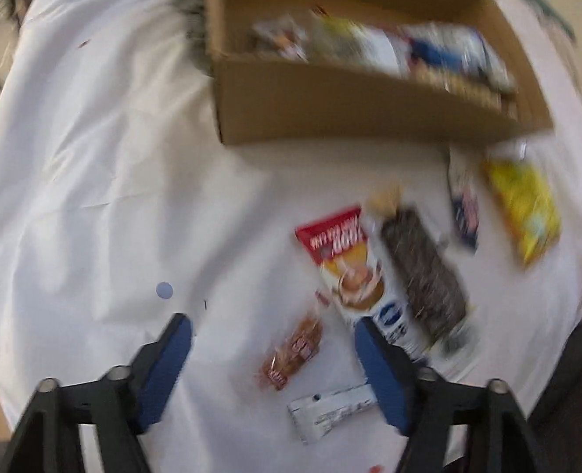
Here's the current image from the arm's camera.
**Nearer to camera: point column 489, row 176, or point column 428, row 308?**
Point column 428, row 308.

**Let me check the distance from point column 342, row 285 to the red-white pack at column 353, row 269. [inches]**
0.4 inches.

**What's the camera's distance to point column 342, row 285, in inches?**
5.9 inches.

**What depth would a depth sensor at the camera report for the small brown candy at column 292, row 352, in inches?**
5.7 inches.

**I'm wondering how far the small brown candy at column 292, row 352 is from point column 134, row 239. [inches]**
4.6 inches.

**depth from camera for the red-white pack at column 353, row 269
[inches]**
6.0 inches.

